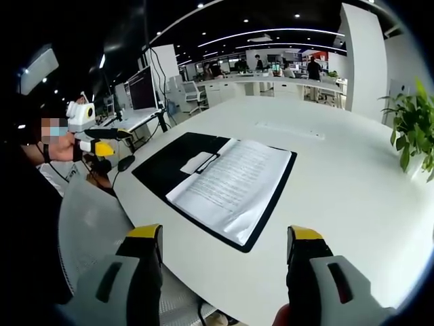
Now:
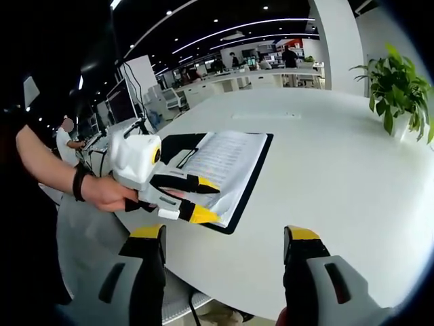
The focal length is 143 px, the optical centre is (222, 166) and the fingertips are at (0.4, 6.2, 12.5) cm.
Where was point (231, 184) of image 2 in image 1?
[253, 200]
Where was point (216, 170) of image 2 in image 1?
[238, 183]
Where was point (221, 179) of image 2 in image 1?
[242, 193]
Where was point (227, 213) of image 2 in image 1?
[247, 231]
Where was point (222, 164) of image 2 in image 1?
[244, 177]
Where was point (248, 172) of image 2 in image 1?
[270, 191]
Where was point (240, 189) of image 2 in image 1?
[261, 207]
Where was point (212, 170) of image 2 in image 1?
[234, 182]
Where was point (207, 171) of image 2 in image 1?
[229, 182]
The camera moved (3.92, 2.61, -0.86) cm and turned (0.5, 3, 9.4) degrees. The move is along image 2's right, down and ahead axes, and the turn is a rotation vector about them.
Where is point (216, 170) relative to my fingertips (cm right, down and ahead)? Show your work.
Match in image 1: (238, 183)
Lens distortion: small
With the camera's turn undone = (238, 183) rotated by (-0.5, -3, -9.4) degrees = (233, 182)
Parallax in x = 233 - 216 = 17 px
Pixels from centre = 233 - 222 = 11 px
Depth = (focal length * move right - pixels from centre * move ahead) / parallax = (143 * 3.92 - 11 * (-0.86)) / 17 = (560.56 - (-9.46)) / 17 = 570.02 / 17 = 33.5 cm
Right of the camera = (x - centre x) * depth / focal length = (216 - 222) * 33.5 / 143 = -1.4 cm
Down from the camera = (y - centre y) * depth / focal length = (170 - 166) * 33.5 / 143 = 0.9 cm
From the fingertips = (right, down, depth) - fingertips = (-1.4, 0.9, 33.5) - (0.4, 6.2, 12.5) = (-1.8, -5.3, 21.0) cm
Between the fingers? no
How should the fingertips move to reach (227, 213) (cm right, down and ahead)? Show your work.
Match in image 1: (247, 231)
Lens distortion: too large to triangulate
Estimated depth ~ 23.5 cm
Right of the camera ~ 0.8 cm
Down from the camera ~ 8.0 cm
From the fingertips = (right, down, depth) - fingertips = (0.8, 8.0, 23.5) - (0.4, 6.2, 12.5) = (0.4, 1.8, 11.0) cm
Between the fingers? no
